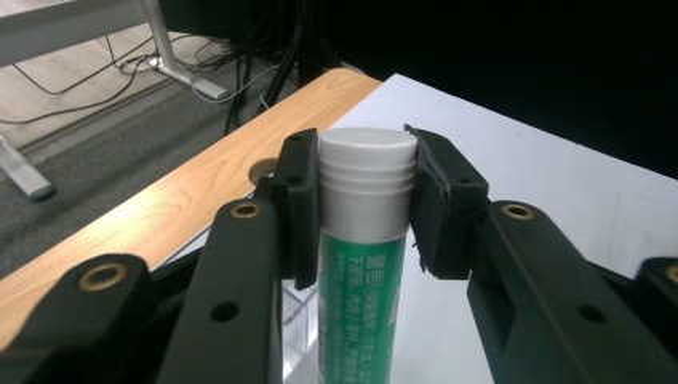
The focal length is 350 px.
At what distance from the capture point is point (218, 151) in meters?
0.393

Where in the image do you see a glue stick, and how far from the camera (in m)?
(363, 240), 0.099 m

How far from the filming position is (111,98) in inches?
57.13

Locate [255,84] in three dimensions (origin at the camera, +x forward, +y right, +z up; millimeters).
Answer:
(1618, -393, 506)

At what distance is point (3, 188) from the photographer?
1.107 meters

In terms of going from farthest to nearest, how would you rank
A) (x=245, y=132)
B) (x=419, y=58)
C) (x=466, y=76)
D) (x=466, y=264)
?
(x=419, y=58) > (x=466, y=76) > (x=245, y=132) > (x=466, y=264)

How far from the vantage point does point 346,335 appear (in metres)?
0.108

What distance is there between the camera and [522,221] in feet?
0.245

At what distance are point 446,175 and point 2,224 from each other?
138.9 cm

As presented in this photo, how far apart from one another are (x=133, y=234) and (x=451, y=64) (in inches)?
37.34

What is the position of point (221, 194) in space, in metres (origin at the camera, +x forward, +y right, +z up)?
(0.351, -0.119, -0.002)

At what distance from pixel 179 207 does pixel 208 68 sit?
5.022 feet

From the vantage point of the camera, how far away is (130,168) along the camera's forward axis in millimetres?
1208

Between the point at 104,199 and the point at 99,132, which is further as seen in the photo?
the point at 99,132

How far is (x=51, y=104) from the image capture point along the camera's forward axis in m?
1.388

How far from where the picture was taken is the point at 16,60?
3.792 feet

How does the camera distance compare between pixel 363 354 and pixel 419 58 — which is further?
pixel 419 58

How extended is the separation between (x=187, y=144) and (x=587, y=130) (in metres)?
1.269
